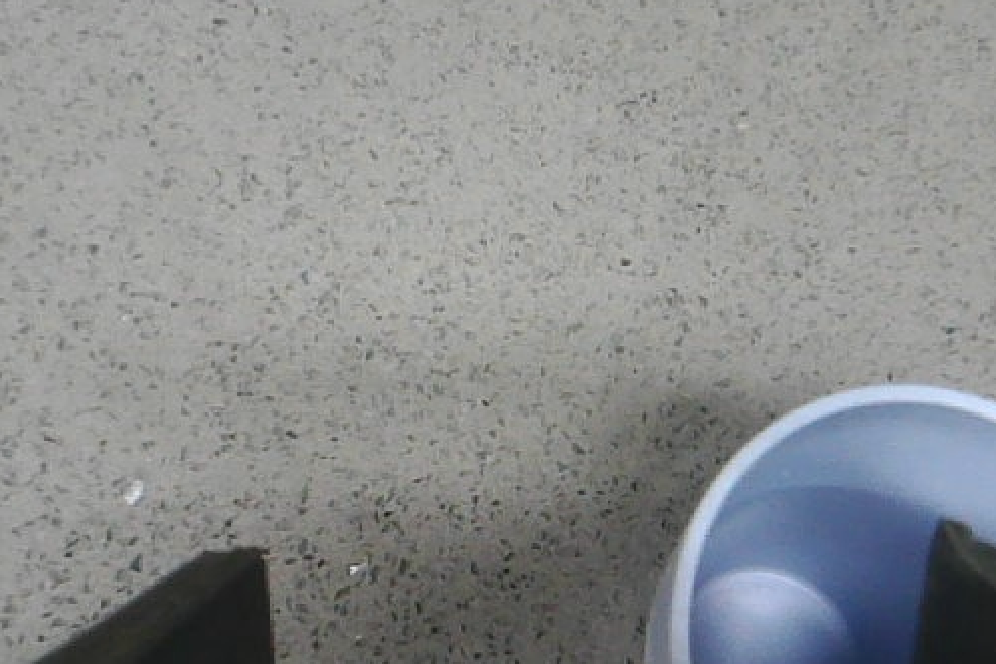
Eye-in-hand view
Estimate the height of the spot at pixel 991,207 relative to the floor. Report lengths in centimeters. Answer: About 0.0 cm
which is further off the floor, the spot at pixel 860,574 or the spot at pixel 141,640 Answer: The spot at pixel 141,640
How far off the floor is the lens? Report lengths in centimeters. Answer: About 25.0 cm
